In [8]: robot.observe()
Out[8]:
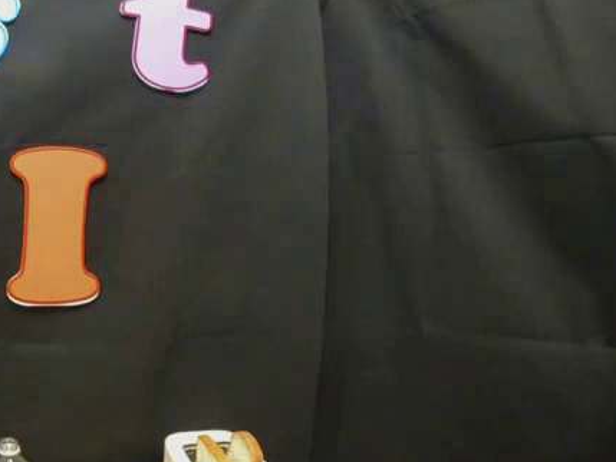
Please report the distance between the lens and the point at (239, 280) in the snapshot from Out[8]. Around 870 mm.
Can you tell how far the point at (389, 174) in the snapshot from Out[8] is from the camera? Around 930 mm.
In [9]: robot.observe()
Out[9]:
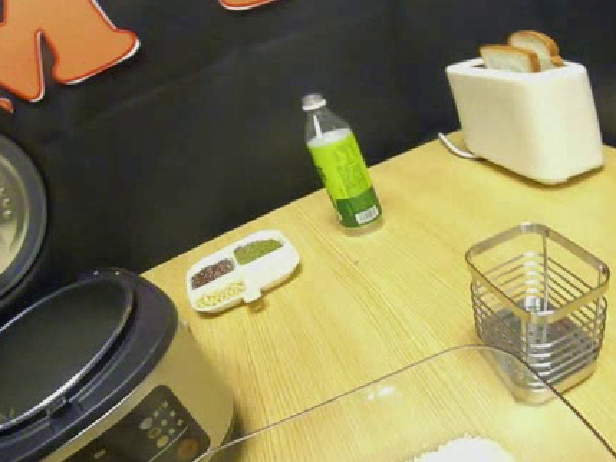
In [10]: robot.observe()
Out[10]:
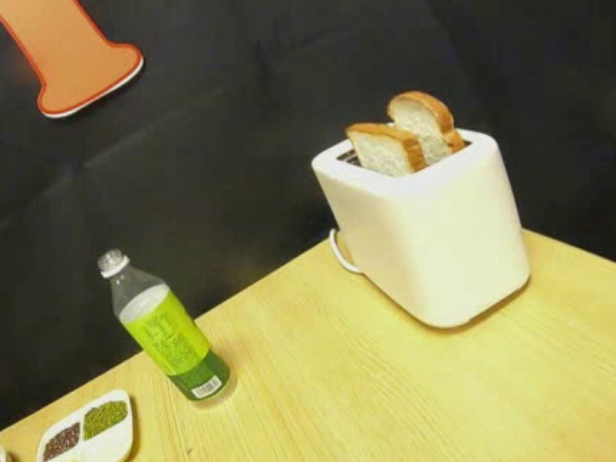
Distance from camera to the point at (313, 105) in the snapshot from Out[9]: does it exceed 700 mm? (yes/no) No.
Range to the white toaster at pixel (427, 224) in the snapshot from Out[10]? Around 346 mm.
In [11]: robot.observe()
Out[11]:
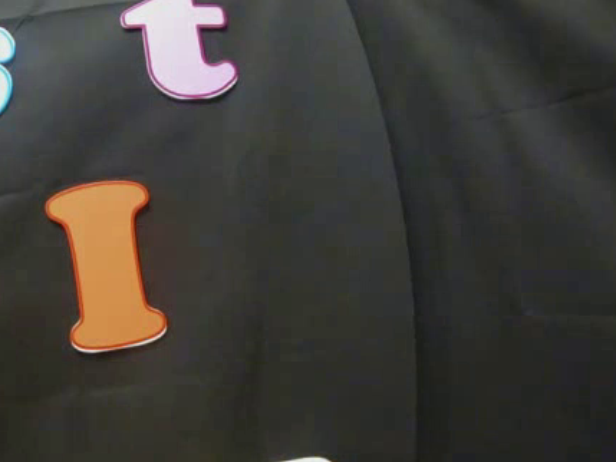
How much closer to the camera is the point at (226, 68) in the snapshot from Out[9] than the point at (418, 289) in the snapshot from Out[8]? 115 mm.
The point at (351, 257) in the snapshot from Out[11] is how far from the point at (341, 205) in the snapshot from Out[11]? Around 109 mm.
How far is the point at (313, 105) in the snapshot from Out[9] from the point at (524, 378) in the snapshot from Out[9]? Around 417 mm.
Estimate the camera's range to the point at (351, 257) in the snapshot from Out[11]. Around 852 mm.
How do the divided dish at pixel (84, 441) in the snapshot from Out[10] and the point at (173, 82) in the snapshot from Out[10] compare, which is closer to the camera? The divided dish at pixel (84, 441) in the snapshot from Out[10].
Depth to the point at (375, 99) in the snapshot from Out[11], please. Around 922 mm.
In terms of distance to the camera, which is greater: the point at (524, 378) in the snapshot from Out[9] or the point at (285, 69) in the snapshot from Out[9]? The point at (285, 69) in the snapshot from Out[9].
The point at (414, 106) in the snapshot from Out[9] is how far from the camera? Around 826 mm.
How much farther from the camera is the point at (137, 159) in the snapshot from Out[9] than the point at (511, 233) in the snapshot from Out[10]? 377 mm.
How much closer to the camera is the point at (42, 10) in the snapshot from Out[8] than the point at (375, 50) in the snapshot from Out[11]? 258 mm.
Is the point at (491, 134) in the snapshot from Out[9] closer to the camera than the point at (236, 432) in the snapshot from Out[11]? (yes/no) Yes.
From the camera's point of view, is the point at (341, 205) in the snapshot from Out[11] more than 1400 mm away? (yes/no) No.
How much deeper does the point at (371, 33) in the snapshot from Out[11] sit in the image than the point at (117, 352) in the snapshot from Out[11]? Around 260 mm.
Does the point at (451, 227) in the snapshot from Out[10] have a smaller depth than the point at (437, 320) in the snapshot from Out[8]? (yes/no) Yes.
